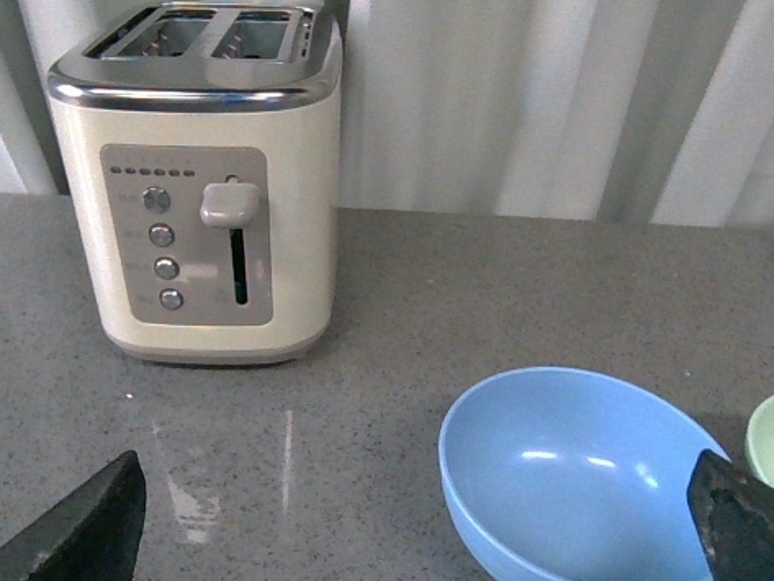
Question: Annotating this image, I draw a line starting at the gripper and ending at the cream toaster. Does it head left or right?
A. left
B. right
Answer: A

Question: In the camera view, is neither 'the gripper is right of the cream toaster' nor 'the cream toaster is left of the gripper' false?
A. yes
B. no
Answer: A

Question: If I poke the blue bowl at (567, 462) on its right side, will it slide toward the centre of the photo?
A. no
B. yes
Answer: B

